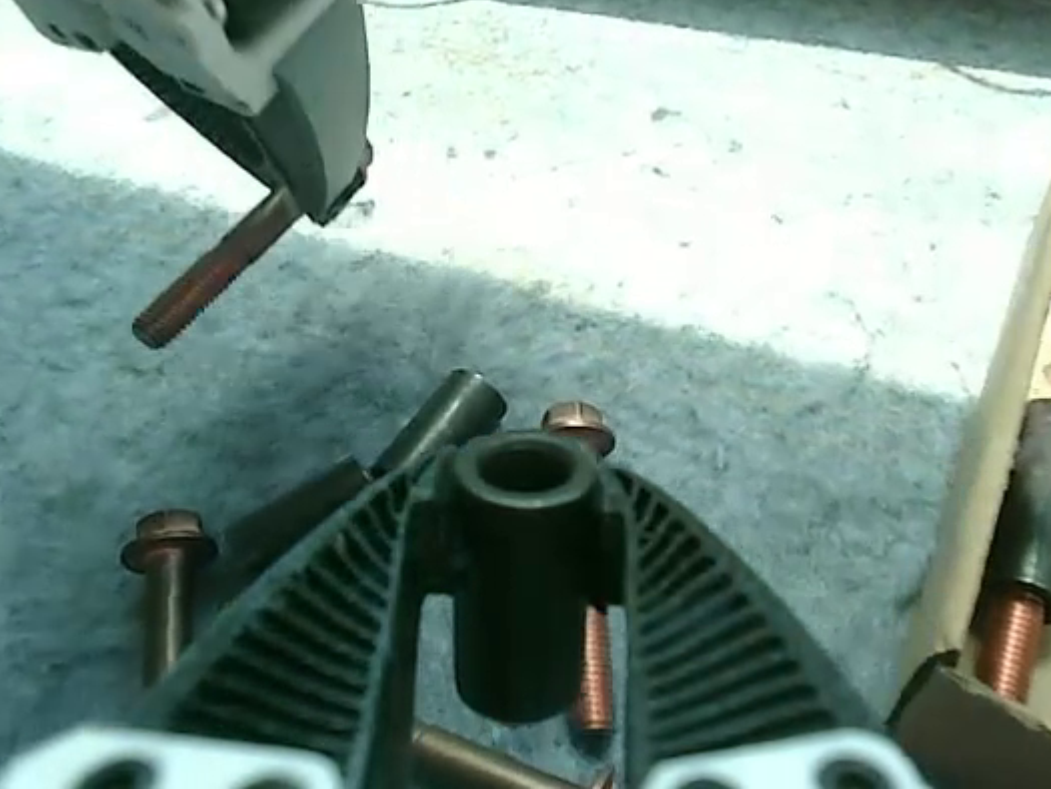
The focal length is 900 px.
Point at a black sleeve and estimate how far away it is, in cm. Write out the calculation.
Pixel: (519, 559)
Edge pixels: (524, 431), (524, 723)
Apparent size = 723 − 431 = 292 px
True size ≈ 4.0 cm
Distance = focal length × true size ÷ apparent size = 900 × 4.0 ÷ 292 = 12.3 cm
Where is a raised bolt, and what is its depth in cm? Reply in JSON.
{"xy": [231, 275], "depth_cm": 21.0}
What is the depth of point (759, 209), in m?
0.281
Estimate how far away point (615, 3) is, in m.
0.367
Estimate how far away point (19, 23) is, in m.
0.394
